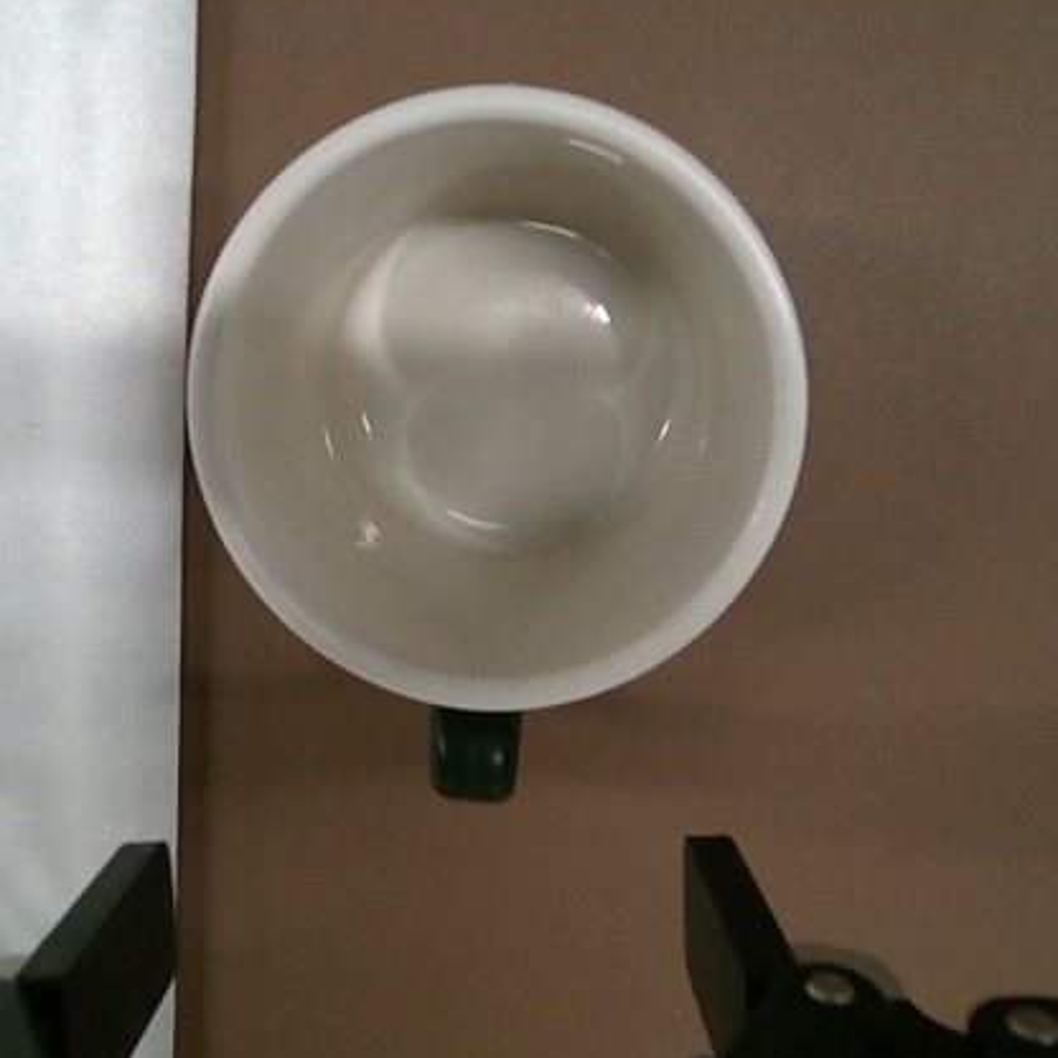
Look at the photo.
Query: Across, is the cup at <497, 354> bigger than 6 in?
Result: No.
